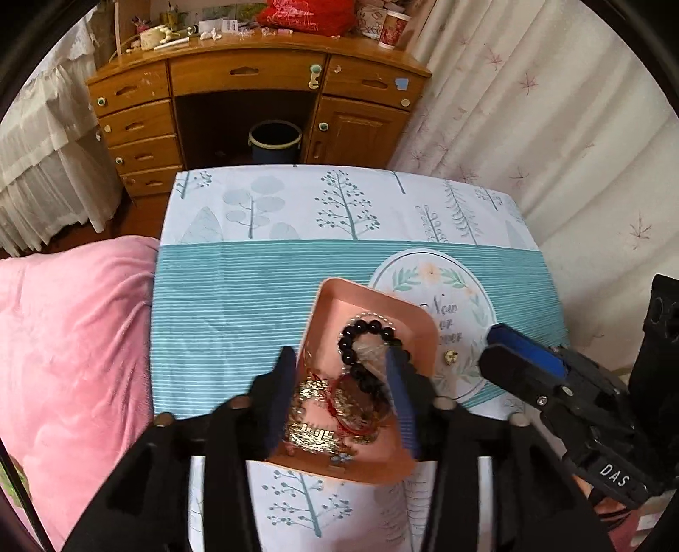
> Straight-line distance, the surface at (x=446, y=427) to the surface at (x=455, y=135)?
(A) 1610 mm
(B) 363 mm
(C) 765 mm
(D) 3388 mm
(C) 765 mm
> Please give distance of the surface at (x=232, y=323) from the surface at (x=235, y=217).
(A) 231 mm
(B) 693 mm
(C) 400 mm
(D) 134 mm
(D) 134 mm
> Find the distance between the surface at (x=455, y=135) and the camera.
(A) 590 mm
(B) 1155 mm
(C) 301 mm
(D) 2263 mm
(A) 590 mm
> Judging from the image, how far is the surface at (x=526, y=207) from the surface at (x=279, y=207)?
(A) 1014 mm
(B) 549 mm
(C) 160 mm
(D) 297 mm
(B) 549 mm
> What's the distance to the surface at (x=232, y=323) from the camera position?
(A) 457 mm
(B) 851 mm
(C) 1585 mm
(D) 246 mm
(D) 246 mm
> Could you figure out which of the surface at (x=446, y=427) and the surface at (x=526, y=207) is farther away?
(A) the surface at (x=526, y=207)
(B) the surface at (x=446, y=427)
(A) the surface at (x=526, y=207)
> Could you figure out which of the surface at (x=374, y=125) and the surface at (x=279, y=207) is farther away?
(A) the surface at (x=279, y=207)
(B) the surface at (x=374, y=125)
(B) the surface at (x=374, y=125)
